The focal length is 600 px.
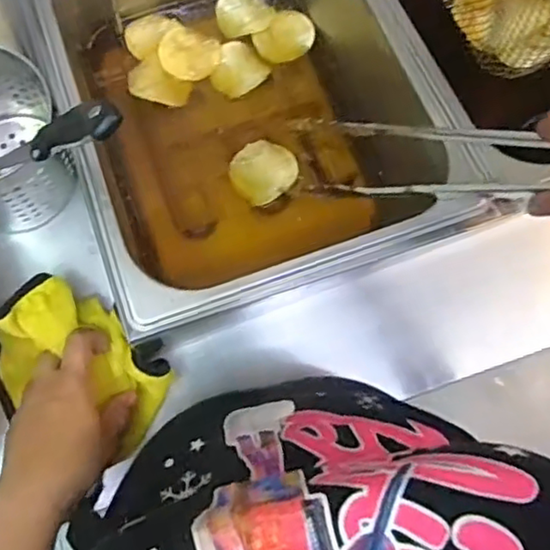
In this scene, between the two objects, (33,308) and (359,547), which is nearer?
(359,547)

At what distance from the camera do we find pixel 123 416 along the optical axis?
492 mm

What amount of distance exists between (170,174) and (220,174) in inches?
1.83

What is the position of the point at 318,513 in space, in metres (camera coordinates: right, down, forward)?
(0.014, 0.088, 0.257)

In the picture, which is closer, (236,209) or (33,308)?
(33,308)

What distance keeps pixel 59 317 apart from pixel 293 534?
29.6cm

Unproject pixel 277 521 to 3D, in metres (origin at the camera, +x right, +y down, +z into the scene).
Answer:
(-0.002, 0.091, 0.255)

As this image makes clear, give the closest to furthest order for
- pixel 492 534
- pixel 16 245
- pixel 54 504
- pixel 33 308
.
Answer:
pixel 492 534
pixel 54 504
pixel 33 308
pixel 16 245

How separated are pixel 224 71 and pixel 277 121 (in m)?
0.069

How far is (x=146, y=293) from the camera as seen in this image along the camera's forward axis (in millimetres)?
388

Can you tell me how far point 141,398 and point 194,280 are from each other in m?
0.111

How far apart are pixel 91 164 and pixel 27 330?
0.157 m

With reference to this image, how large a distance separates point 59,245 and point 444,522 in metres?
0.399

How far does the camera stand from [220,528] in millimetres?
251

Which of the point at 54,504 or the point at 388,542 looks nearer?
the point at 388,542

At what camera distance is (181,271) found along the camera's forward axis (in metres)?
0.547

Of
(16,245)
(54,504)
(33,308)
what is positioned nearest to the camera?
(54,504)

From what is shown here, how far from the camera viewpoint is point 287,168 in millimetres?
518

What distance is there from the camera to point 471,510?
0.846 ft

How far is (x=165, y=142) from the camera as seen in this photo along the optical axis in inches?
21.39

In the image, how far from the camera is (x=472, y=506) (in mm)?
259

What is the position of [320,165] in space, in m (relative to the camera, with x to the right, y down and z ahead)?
(0.039, -0.102, 0.537)

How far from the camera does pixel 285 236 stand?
56.5 centimetres
